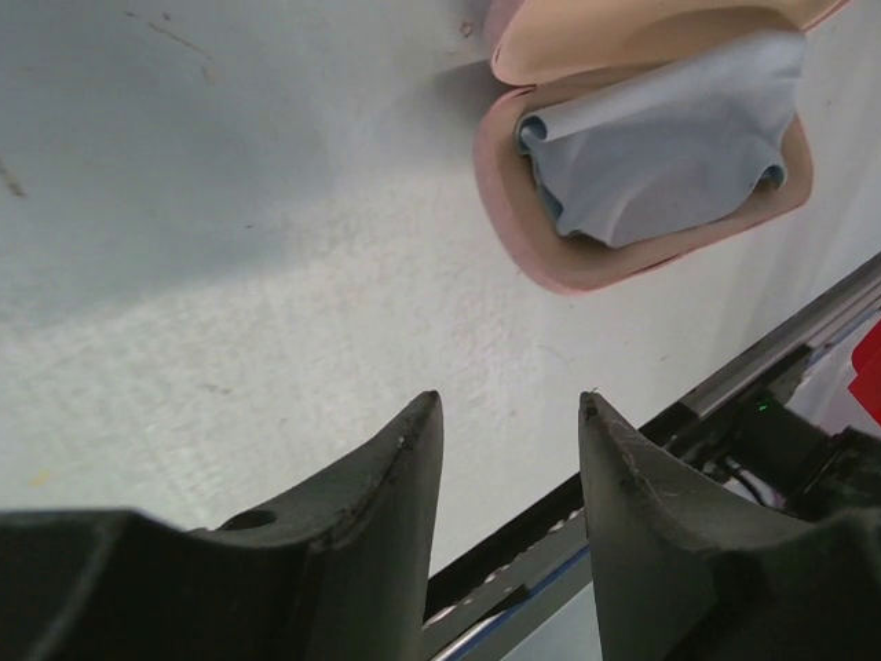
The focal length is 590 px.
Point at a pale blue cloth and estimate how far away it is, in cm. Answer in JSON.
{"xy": [651, 152], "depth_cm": 19.9}
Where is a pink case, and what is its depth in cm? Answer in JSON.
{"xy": [574, 44], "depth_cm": 16.7}
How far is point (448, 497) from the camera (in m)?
0.269
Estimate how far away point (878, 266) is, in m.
0.581
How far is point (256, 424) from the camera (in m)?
0.174
